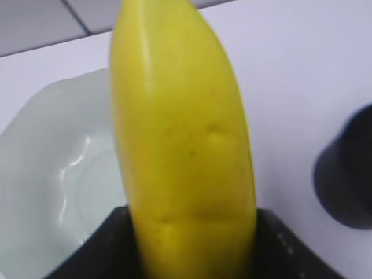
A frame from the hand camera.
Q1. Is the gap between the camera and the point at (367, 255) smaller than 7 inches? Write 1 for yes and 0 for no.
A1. 0

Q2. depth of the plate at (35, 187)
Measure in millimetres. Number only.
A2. 357

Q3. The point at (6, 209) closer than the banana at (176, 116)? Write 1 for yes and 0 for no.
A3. 0

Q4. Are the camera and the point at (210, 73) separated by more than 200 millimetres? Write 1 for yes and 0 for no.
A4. 0

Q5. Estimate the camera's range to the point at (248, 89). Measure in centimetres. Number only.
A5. 37.4

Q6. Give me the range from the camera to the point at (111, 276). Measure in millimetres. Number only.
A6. 88

